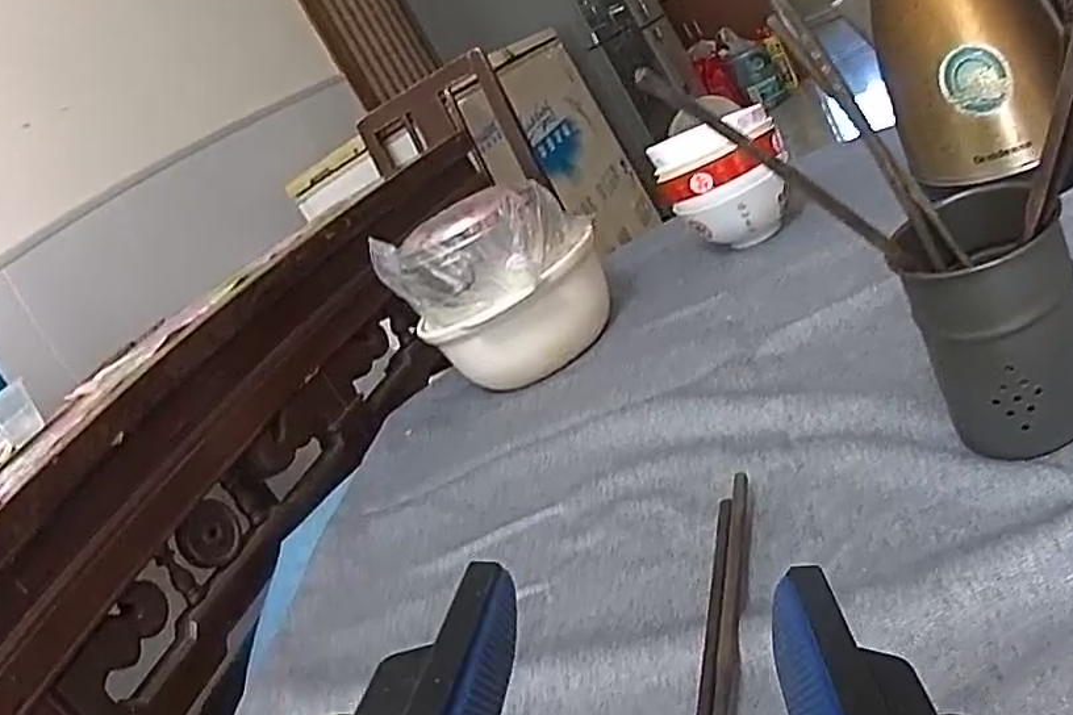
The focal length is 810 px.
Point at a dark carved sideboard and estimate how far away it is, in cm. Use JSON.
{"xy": [78, 614], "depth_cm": 48.1}
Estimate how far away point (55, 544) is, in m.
0.485
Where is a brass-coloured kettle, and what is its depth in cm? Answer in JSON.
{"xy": [968, 26], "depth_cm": 48.5}
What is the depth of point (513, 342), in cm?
67.8
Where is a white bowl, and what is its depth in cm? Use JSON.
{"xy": [516, 347], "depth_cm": 68.2}
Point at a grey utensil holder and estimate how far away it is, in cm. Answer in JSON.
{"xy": [1005, 329], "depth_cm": 30.1}
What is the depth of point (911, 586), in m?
0.301
